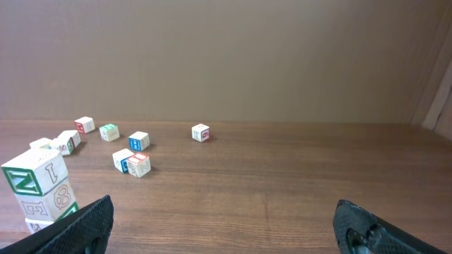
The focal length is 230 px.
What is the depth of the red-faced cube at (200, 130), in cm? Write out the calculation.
Physical span ≈ 4.1 cm
Edges: (200, 123), (200, 141)
Span in pixels = 141 - 123 = 18 px
Distance from the camera = focal length * physical span / span in pixels = 230 * 4.1 / 18 = 52.4 cm
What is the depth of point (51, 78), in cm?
61.0
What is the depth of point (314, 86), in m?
0.596
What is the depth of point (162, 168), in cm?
43.6
